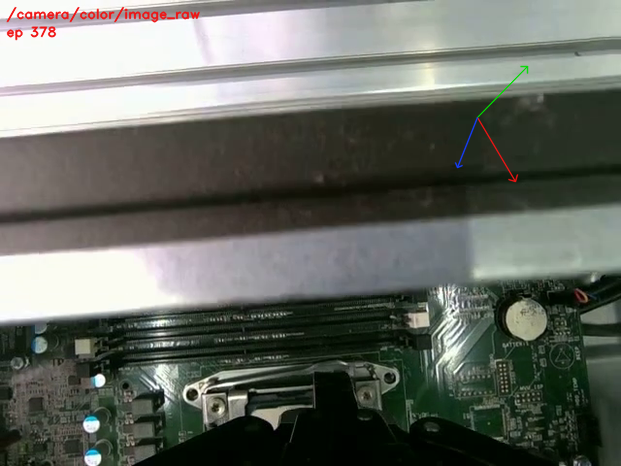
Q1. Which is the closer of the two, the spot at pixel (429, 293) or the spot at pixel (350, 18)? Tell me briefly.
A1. It's the spot at pixel (429, 293).

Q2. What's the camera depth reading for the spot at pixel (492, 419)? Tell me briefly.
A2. Approximately 18.1 centimeters.

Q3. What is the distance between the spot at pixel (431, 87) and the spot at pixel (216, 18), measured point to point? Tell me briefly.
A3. It's about 12.6 centimeters.

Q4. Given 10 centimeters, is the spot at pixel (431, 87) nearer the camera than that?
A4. Nope.

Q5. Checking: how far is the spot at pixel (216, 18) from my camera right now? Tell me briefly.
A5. 21.5 centimeters from the camera.

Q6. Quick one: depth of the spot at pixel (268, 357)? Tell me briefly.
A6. I'd estimate 18.2 centimeters.

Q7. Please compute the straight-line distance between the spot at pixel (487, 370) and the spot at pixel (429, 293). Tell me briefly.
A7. They're about 4.6 centimeters apart.

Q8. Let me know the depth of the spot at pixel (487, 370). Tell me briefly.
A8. That's 18.3 centimeters.

